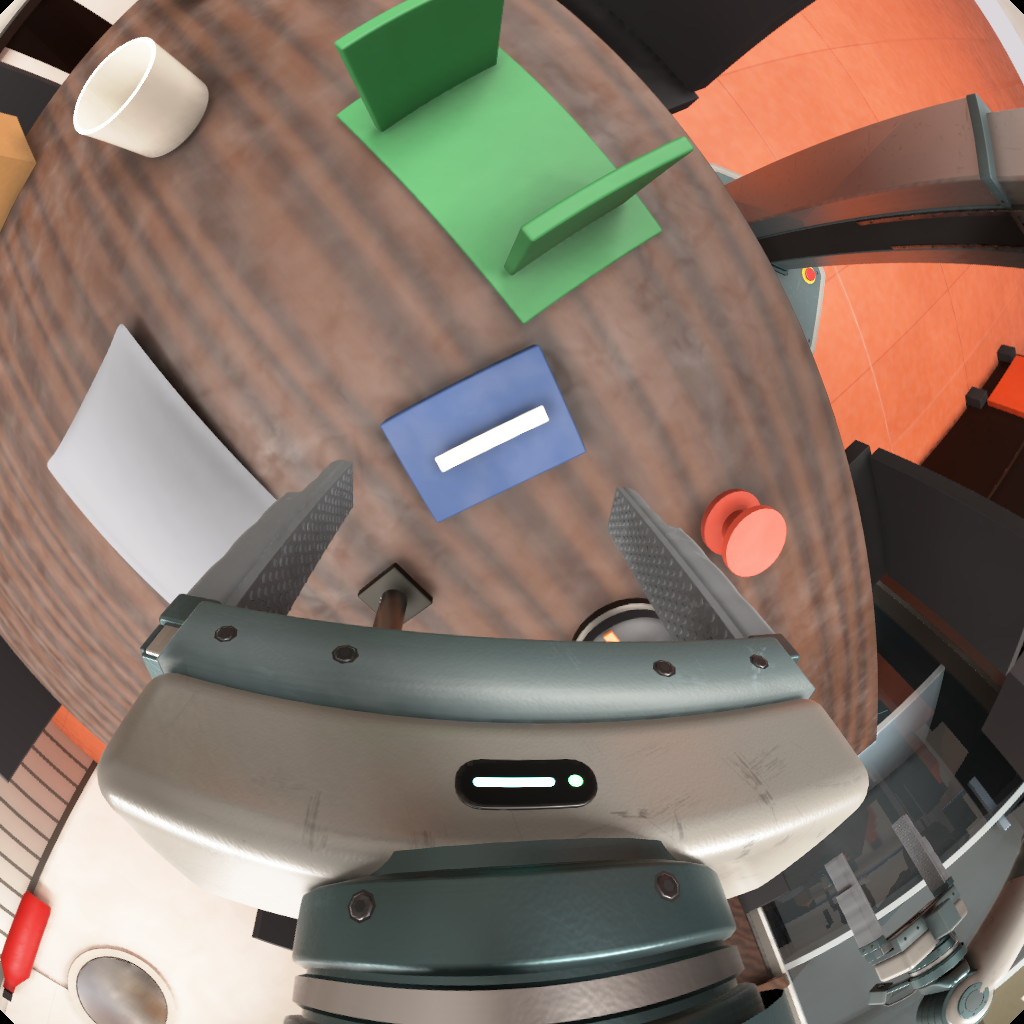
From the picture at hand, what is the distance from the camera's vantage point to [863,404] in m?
1.191

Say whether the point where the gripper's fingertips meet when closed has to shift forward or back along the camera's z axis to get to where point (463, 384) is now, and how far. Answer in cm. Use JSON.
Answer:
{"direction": "forward", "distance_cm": 8.8}

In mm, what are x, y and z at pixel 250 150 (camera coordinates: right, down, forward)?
(-214, -295, 216)

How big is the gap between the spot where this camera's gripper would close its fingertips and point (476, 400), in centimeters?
11.9

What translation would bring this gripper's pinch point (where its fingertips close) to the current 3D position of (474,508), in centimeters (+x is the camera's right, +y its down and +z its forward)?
(-1.8, 0.5, 15.0)

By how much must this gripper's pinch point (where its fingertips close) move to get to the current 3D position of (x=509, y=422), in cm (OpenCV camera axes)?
(1.2, -5.5, 8.8)

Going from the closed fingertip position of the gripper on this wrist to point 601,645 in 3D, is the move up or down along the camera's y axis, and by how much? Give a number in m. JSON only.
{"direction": "down", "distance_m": 0.034}

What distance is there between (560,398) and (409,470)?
124 millimetres

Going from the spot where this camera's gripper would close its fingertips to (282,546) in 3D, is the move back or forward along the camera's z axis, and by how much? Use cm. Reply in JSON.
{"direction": "back", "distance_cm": 9.0}

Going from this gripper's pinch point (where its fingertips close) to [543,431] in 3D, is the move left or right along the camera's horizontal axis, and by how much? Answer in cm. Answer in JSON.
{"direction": "right", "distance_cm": 3.7}

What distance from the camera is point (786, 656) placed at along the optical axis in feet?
0.261

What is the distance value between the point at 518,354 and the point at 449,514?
0.133 metres

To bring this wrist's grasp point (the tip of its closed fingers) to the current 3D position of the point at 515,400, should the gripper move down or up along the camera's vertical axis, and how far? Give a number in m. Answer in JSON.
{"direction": "up", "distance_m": 0.073}

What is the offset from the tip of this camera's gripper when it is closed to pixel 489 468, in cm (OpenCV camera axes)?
(-0.3, -2.5, 11.4)

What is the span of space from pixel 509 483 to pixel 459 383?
85mm

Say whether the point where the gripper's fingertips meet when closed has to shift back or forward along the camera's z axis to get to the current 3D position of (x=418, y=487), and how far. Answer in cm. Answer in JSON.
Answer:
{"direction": "forward", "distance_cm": 11.5}

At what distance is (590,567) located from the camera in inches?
15.36

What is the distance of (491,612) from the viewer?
40.1 centimetres

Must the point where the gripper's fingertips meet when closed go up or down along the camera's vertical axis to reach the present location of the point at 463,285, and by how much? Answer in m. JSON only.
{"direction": "up", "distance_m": 0.160}

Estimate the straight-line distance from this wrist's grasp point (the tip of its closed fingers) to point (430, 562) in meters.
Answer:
0.184
